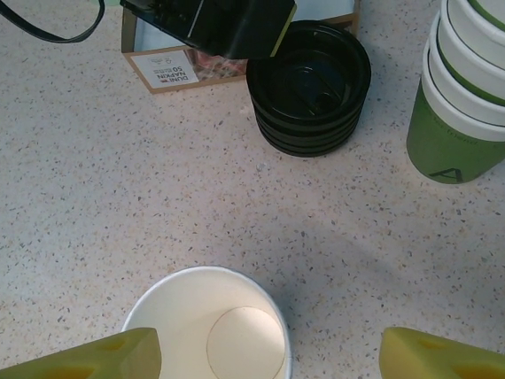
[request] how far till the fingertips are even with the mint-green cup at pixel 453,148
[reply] Still 14.1cm.
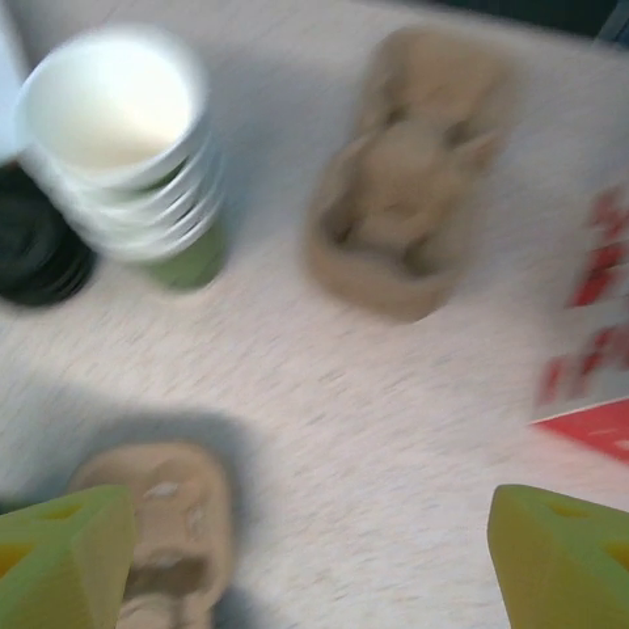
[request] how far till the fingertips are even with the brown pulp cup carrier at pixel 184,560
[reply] Still 16.4cm.
